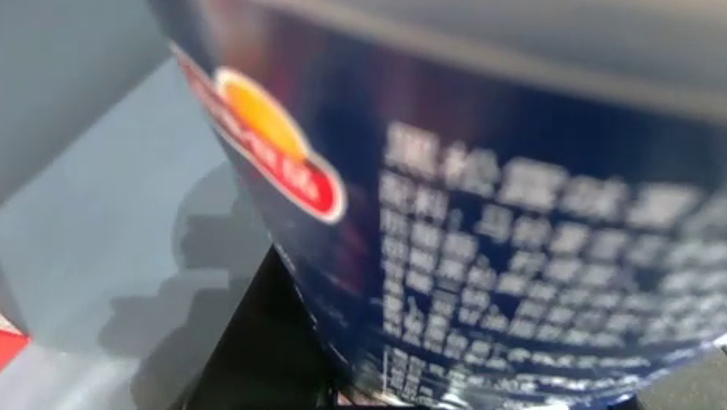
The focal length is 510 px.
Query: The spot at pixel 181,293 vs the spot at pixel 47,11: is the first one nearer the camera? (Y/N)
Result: Y
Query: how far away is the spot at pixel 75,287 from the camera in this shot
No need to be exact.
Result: Measured from the camera, the spot at pixel 75,287 is 0.22 m away.
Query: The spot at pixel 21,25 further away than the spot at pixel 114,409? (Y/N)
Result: Y
